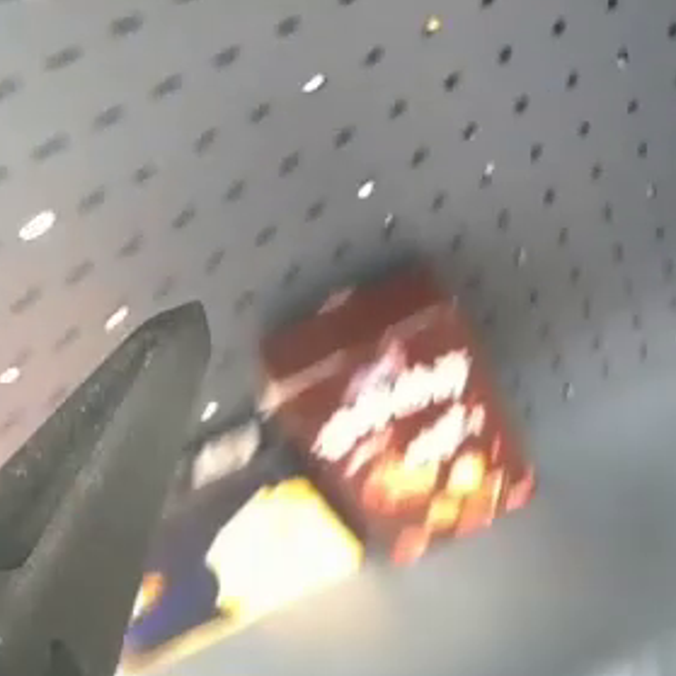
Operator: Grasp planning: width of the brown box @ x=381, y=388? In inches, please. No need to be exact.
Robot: approximately 4 in
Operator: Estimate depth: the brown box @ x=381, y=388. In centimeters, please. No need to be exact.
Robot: approximately 36 cm
